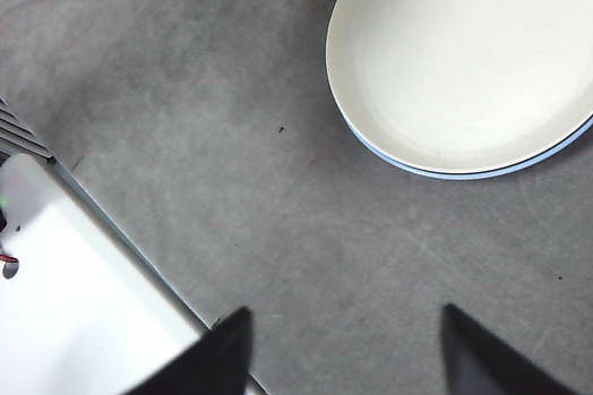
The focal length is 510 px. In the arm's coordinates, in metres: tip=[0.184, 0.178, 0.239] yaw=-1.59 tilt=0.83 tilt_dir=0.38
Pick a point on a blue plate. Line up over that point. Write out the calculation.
Blue plate: at (488, 172)
Where the gripper would land: (479, 374)
Gap right in the image ≈ 0.020 m
Gap up in the image ≈ 0.120 m
Image right, in the arm's axes = (cos(yaw), sin(yaw)) = (cos(-1.59), sin(-1.59)) = (-0.019, -1.000)
Image up, in the arm's axes = (-sin(yaw), cos(yaw)) = (1.000, -0.019)
Move = gap right × image right + gap up × image up = 0.020 × (-0.019, -1.000) + 0.120 × (1.000, -0.019) = (0.120, -0.022) m
New position = tip + move = (0.184, 0.178) + (0.120, -0.022) = (0.304, 0.156) m
Length of the move = √(0.120² + (-0.022)²) = 0.122 m
Lined up to begin with (within 0.02 m)? 0.122 ≥ 0.02, so no
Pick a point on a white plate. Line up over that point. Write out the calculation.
White plate: at (482, 43)
Where the gripper would land: (479, 374)
Gap right in the image ≈ 0.024 m
Gap up in the image ≈ 0.223 m
Image right, in the arm's axes = (cos(yaw), sin(yaw)) = (cos(-1.59), sin(-1.59)) = (-0.019, -1.000)
Image up, in the arm's axes = (-sin(yaw), cos(yaw)) = (1.000, -0.019)
Move = gap right × image right + gap up × image up = 0.024 × (-0.019, -1.000) + 0.223 × (1.000, -0.019) = (0.223, -0.028) m
New position = tip + move = (0.184, 0.178) + (0.223, -0.028) = (0.407, 0.150) m
Length of the move = √(0.223² + (-0.028)²) = 0.225 m
Lined up to begin with (within 0.02 m)? 0.225 ≥ 0.02, so no
